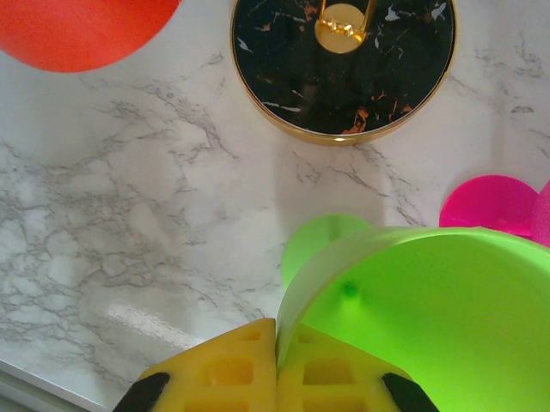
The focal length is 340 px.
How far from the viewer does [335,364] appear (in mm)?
71

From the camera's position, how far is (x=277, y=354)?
0.234ft

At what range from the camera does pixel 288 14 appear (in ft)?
0.766

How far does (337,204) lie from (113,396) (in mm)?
218

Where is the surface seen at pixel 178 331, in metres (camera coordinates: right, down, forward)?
(-0.071, 0.091, 0.248)

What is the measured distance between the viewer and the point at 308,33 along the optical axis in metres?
0.232

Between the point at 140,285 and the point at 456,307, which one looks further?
the point at 140,285

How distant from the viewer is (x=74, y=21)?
3.77 inches

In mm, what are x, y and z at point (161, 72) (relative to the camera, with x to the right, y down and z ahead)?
(-87, -106, 261)

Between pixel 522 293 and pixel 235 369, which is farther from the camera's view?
pixel 522 293

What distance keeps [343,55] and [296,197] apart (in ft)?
0.338

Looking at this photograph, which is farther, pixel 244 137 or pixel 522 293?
pixel 244 137

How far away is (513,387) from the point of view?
0.104 metres

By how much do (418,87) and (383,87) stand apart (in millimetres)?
23

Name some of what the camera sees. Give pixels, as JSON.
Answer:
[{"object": "green wine glass", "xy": [412, 300]}]

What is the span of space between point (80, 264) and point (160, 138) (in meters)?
0.114

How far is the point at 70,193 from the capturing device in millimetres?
261

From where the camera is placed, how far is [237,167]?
0.251 meters
